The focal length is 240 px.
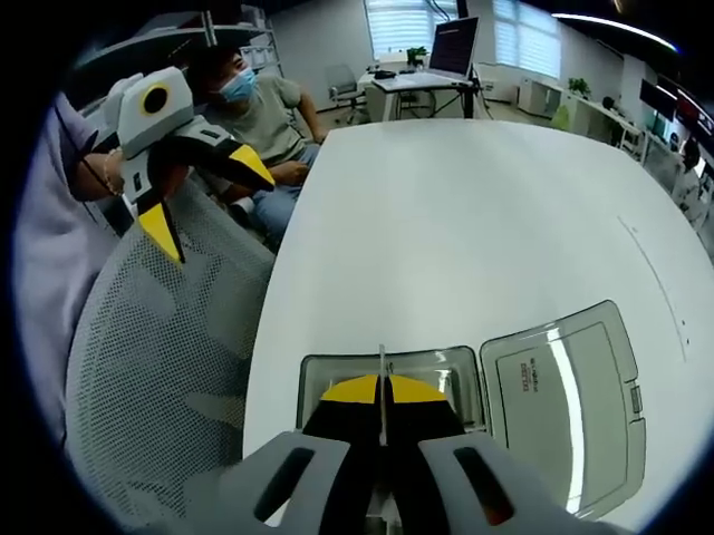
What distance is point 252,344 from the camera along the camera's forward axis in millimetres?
235

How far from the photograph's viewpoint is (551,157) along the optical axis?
380 millimetres

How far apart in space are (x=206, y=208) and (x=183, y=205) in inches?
1.22

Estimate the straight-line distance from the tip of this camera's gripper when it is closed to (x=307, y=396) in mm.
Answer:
64

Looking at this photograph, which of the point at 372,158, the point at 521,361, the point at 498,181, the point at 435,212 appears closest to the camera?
the point at 521,361

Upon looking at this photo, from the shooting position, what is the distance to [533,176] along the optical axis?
330 millimetres

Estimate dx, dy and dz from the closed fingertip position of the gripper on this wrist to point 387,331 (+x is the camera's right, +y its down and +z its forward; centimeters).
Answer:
(0.0, -0.3, 7.5)

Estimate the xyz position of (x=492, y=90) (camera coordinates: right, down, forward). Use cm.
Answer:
(221.4, -341.1, 301.8)

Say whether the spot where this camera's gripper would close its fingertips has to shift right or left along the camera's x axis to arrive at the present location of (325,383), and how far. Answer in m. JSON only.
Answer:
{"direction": "left", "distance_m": 0.046}

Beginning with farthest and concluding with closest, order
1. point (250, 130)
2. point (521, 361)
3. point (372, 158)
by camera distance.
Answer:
1. point (250, 130)
2. point (372, 158)
3. point (521, 361)

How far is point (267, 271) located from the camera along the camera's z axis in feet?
0.899

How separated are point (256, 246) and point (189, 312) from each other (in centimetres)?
12.0

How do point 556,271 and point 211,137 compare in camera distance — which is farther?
point 556,271

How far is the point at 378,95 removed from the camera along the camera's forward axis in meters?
2.032

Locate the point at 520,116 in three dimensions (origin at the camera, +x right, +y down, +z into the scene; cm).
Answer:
(245.2, -262.2, 274.2)

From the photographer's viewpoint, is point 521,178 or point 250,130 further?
point 250,130

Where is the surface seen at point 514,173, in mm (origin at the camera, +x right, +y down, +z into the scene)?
(249, -176, 338)

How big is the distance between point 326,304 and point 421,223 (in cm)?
14.9

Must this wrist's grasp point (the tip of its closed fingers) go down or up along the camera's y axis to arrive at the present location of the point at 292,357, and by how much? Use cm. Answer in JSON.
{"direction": "down", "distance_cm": 2.3}

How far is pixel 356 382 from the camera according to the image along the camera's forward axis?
0.101m

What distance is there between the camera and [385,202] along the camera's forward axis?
31.7 centimetres

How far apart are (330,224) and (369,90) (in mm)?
2610

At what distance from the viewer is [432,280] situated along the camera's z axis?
0.229 metres

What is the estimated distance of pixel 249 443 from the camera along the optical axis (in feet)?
0.483

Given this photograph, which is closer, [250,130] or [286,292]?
[286,292]

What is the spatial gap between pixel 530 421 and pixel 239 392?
0.881ft

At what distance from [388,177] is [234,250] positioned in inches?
10.01
